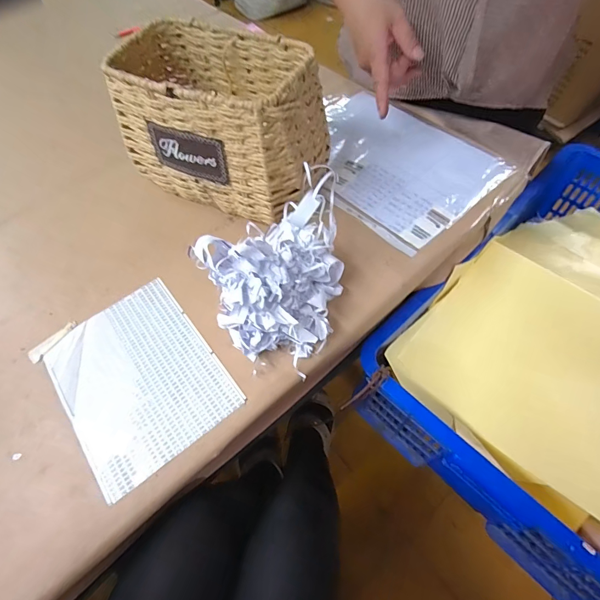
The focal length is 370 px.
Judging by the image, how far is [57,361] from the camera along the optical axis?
0.423 m

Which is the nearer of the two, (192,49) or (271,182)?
(271,182)

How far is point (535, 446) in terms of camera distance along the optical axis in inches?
19.47

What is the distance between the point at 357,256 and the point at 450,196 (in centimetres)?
16.0

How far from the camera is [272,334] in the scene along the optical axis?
0.400m

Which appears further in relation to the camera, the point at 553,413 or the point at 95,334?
the point at 553,413

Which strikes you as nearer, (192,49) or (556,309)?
(192,49)

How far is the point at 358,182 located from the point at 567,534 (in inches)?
18.64

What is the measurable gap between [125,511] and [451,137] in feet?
2.095

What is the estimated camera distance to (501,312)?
57.7cm

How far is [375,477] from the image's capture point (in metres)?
1.010

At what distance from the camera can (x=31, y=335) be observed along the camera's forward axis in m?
0.442

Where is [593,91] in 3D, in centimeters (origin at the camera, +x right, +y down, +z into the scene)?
(103.3, -73.4, 132.0)

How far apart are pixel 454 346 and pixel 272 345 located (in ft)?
1.044

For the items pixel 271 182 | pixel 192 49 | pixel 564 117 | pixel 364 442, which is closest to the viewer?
pixel 271 182

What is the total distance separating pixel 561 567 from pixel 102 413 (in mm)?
553

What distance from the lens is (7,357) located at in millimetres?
426

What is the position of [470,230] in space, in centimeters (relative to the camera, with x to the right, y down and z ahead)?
(22.6, -9.3, 49.5)

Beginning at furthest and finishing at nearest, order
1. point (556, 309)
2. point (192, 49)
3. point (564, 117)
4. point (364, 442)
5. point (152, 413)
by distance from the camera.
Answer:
point (564, 117) > point (364, 442) > point (556, 309) > point (192, 49) > point (152, 413)

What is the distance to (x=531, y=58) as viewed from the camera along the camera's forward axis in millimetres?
531

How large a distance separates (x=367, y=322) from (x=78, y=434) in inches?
12.97

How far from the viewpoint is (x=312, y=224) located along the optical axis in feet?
1.316

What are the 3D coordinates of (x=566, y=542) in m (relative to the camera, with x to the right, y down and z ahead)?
(0.265, 0.241, 0.372)
